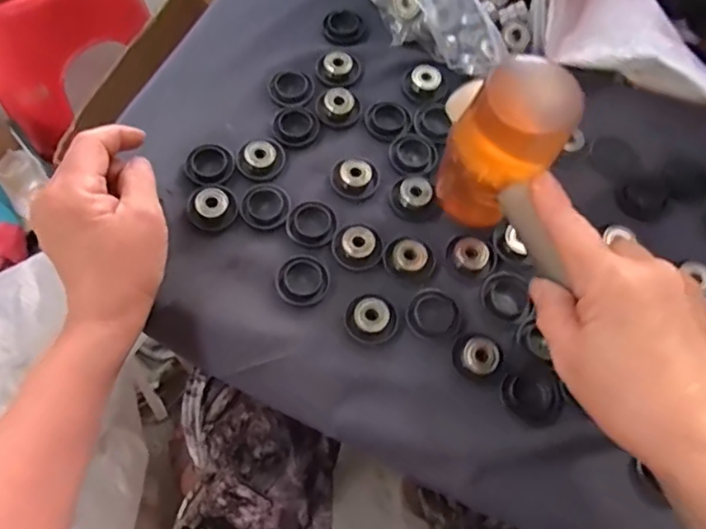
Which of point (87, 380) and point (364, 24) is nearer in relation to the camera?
point (87, 380)

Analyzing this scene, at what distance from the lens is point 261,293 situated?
0.374 metres

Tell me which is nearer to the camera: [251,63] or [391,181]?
[391,181]

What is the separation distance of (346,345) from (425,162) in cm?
14.5

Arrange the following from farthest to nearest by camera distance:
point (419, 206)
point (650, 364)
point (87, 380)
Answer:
point (419, 206)
point (87, 380)
point (650, 364)

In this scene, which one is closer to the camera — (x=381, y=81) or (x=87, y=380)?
(x=87, y=380)

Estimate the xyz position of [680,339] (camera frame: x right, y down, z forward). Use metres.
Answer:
(0.137, 0.032, 0.257)

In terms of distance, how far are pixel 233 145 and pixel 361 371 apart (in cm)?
18.5

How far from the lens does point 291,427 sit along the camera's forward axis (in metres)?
0.419

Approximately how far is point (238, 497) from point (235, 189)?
0.212 meters

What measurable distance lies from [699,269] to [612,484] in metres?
0.148

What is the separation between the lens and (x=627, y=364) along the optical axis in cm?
25.9

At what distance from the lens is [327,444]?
44.0cm

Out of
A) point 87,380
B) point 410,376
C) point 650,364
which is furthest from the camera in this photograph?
point 410,376

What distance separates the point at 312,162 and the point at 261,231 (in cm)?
6.5

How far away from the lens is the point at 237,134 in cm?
42.8

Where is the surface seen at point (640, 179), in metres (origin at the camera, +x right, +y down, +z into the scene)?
(0.201, -0.060, 0.428)

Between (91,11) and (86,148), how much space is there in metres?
0.660

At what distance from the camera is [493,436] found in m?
0.346

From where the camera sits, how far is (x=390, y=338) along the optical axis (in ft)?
1.207

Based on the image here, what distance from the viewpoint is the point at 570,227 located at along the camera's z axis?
0.295m

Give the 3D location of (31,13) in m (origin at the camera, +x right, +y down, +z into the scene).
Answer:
(-0.455, -0.356, 0.814)

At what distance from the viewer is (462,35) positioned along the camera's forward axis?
0.447 m
